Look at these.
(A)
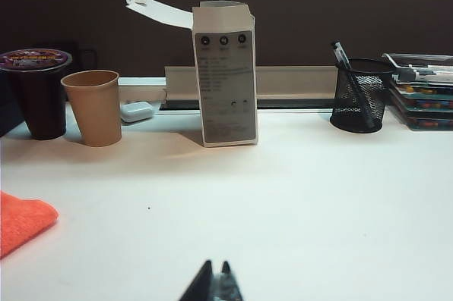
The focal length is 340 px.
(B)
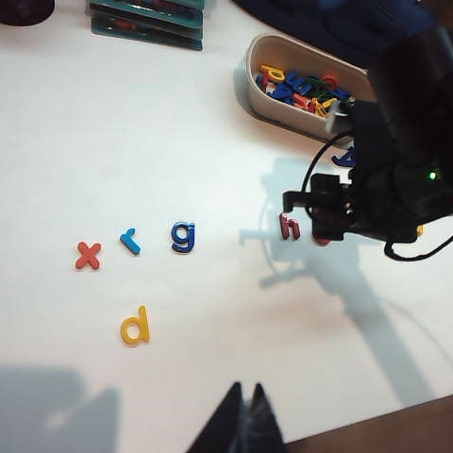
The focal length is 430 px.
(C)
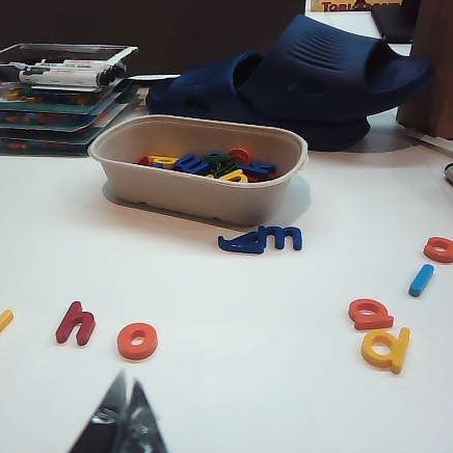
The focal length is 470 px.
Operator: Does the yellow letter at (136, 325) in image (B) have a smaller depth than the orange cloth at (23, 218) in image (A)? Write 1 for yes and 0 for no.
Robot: 0
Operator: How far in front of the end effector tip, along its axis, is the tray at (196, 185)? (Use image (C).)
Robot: ~265 mm.
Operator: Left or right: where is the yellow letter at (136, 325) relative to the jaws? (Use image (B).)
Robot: Left.
